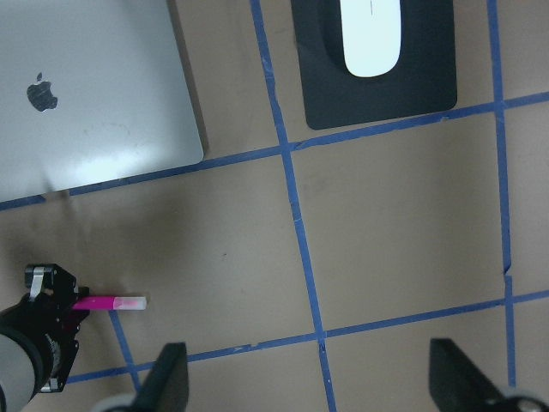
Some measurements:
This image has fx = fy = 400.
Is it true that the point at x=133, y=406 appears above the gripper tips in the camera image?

no

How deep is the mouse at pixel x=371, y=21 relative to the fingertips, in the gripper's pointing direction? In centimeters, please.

roughly 25.2cm

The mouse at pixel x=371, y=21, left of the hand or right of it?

right

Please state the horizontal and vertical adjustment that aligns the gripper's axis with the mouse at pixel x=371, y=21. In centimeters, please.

8.1cm right / 21.8cm up

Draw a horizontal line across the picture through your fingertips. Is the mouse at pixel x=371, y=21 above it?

yes

